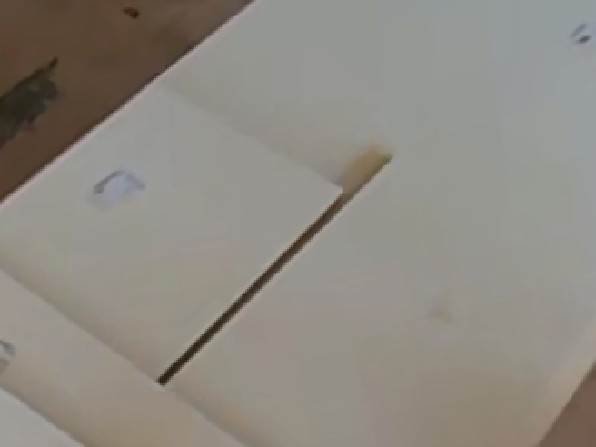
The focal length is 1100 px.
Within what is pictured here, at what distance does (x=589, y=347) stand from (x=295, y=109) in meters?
0.382

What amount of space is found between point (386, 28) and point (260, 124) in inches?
7.90

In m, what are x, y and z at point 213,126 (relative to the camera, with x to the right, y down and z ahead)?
(-0.089, -0.102, 1.149)

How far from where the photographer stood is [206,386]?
95.0 centimetres

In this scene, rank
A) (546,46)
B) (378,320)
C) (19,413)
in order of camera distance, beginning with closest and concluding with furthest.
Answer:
(19,413) → (378,320) → (546,46)

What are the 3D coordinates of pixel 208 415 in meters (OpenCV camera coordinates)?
(-0.076, 0.162, 0.925)

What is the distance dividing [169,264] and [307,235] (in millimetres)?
140

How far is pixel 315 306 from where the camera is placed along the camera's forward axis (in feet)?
3.369

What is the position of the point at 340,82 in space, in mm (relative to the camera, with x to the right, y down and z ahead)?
(46, -153, 1198)

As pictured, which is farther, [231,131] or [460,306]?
[231,131]

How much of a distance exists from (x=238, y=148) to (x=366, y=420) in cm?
33.5

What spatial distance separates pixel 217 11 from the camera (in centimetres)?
225.9

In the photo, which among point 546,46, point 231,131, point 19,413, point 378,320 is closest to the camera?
point 19,413

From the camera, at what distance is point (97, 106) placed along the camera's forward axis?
81.61 inches

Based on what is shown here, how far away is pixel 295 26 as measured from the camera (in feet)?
4.245

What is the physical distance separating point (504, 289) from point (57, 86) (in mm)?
1225

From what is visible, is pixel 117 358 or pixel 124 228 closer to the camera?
pixel 117 358

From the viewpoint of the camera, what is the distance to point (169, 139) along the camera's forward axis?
1129mm

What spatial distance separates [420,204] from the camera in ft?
3.676

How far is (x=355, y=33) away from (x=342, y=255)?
1.054 ft

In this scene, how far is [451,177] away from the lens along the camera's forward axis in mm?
1146

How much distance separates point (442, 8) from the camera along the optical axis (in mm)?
1290

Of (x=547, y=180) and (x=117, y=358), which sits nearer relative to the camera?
(x=117, y=358)
